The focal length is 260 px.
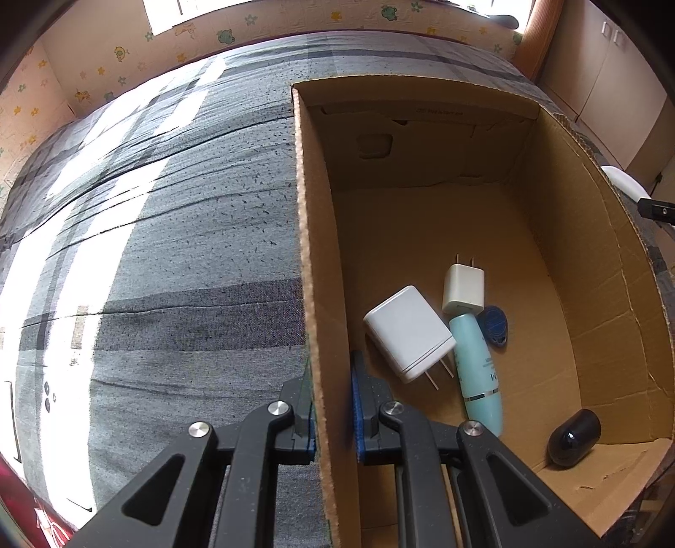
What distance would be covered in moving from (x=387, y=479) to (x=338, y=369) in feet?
0.376

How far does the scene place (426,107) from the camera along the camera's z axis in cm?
15.0

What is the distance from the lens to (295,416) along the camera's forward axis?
0.078 metres

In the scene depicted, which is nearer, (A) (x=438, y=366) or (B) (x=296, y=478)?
(B) (x=296, y=478)

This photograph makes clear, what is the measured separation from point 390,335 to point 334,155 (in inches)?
5.77

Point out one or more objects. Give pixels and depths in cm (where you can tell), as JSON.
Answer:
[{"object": "chargers", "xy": [407, 331], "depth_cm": 15.1}, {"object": "cardboard box", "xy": [591, 269]}]

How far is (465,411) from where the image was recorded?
0.152 meters

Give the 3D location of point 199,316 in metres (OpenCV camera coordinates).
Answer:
(-0.108, 0.020, 0.190)

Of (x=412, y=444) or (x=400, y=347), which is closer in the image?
(x=412, y=444)

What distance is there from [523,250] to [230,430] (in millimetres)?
261

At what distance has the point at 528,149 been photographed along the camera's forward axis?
16.8cm

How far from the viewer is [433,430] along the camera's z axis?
7.1 cm

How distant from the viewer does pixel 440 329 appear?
15.1cm

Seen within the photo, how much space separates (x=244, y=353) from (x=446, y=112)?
241mm

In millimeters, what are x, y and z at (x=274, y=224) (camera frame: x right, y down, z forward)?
(-53, -59, 222)

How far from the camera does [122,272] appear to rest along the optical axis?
0.702 feet

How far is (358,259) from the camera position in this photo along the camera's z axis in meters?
0.199

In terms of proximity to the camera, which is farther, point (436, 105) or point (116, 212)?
point (116, 212)
